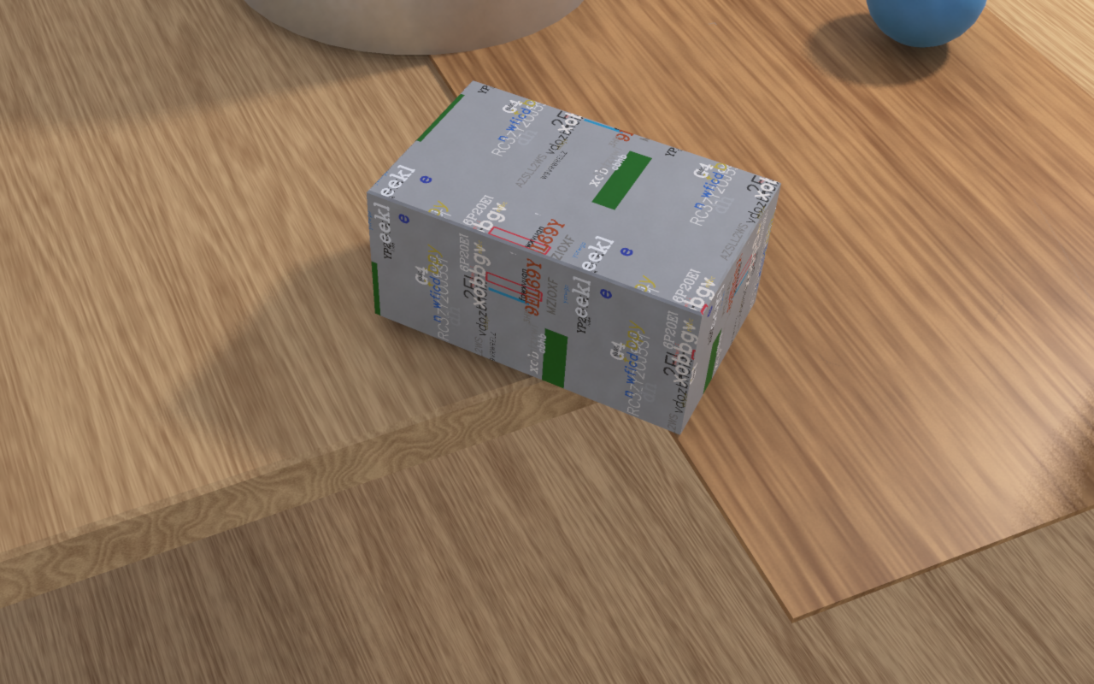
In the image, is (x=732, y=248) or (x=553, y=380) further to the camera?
(x=553, y=380)

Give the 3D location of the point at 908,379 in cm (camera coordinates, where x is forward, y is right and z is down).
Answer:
(48.1, 13.3, 1.4)

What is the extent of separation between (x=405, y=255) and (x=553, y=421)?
3.747 feet

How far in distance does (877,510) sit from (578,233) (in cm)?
13.6

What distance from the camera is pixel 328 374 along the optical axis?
1.556ft

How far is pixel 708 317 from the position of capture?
1.396 ft

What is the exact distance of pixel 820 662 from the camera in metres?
1.38

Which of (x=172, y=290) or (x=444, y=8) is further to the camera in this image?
(x=444, y=8)

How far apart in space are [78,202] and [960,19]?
397 millimetres

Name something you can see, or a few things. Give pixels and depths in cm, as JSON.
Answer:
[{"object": "box", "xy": [571, 250], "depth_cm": 43.2}]

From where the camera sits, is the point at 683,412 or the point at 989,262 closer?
the point at 683,412

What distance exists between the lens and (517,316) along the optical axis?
0.46 m

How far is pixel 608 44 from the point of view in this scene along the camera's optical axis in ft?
2.05

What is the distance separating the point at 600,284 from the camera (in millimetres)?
426

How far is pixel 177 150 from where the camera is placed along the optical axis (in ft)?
1.84

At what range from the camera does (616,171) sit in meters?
0.46

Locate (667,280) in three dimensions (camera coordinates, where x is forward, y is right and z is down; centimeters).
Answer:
(42.4, 3.9, -2.0)

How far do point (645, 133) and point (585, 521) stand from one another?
3.160 feet
